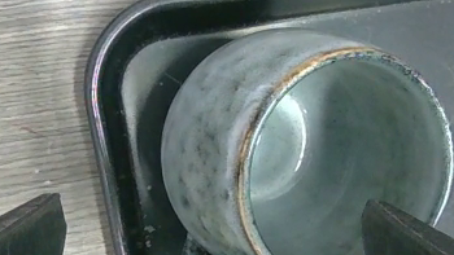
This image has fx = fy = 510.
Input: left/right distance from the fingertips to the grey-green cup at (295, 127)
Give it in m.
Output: That's 0.037 m to the right.
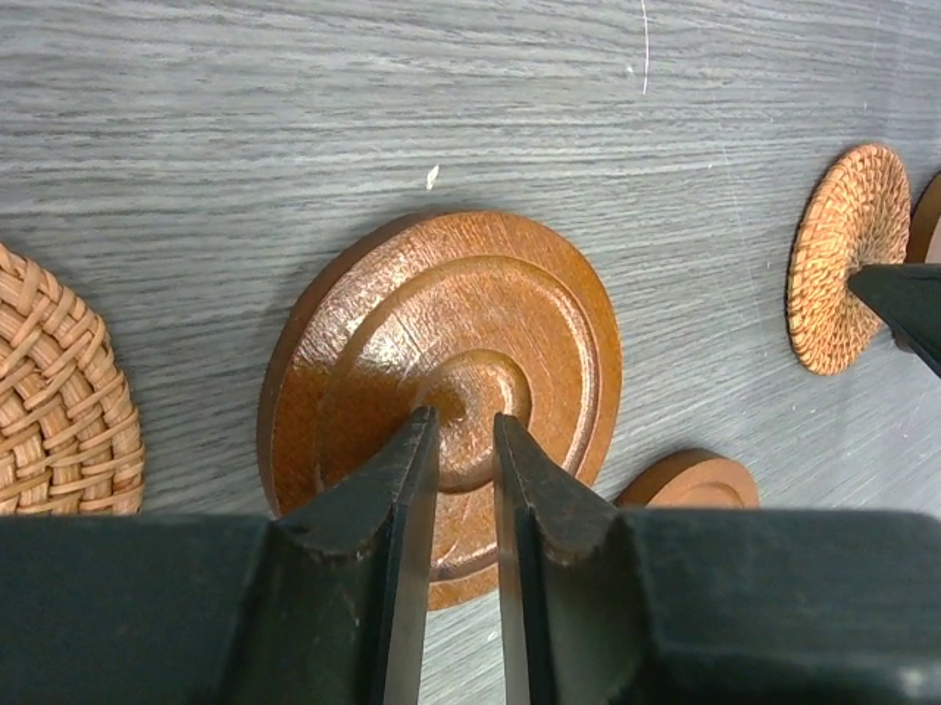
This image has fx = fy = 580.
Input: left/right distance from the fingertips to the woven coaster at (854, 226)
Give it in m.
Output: That's 0.177 m to the right.
